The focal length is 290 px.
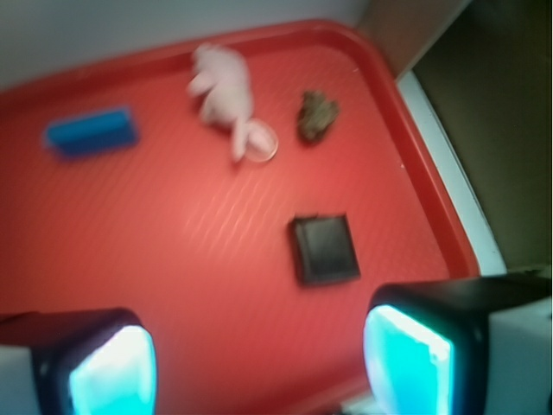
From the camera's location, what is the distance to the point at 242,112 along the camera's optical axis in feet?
0.80

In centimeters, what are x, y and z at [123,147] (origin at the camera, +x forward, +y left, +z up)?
(23.9, 11.9, 5.5)

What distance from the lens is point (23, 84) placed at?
0.767ft

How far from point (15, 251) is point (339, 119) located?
0.995ft

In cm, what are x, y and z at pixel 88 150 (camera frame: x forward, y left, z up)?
(23.2, 14.6, 5.2)

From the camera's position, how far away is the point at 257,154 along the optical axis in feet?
0.83

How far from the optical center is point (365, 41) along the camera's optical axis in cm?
28.1

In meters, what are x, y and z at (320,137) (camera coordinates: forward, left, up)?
(0.266, -0.054, 0.070)

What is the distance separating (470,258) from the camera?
24.3cm

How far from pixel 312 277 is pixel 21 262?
0.763 ft

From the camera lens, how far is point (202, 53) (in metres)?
0.25

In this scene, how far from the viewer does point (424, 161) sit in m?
0.26

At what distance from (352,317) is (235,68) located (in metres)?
0.24

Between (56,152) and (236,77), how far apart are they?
0.543ft

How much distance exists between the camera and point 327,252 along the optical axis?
232mm

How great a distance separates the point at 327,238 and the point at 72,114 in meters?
0.25

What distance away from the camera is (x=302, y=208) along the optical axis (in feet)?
0.82

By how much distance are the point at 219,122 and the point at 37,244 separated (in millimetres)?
179
